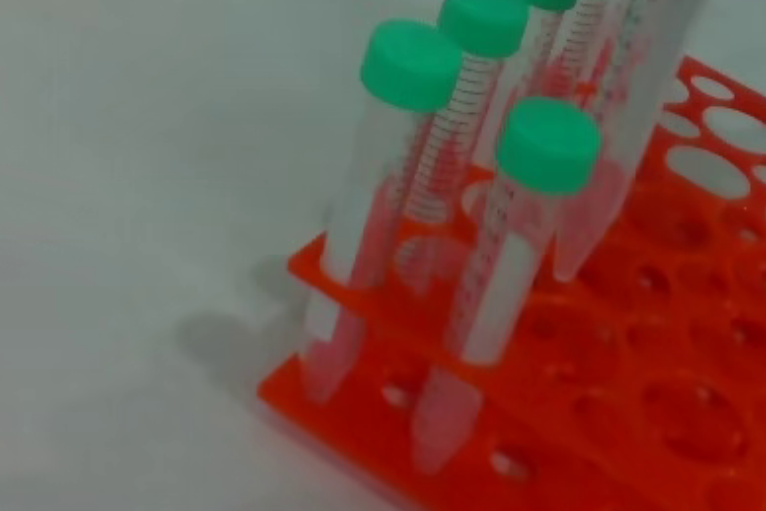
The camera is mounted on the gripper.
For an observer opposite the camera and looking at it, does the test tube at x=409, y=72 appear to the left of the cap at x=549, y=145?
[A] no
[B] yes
A
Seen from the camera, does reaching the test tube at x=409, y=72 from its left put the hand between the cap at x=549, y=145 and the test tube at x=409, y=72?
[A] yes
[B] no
B
